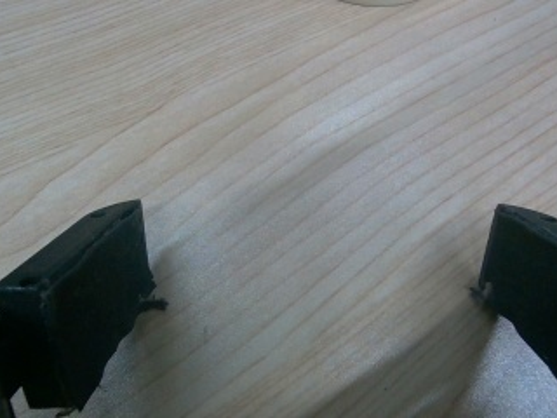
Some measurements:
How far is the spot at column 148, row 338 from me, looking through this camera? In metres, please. about 0.096 m
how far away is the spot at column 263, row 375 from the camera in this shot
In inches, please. about 3.6 in
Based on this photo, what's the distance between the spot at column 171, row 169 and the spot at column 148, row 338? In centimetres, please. about 4.9 cm
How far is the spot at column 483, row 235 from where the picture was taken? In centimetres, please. about 10.7 cm
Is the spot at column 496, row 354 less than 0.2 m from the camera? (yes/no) yes
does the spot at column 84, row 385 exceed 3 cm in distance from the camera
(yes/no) yes
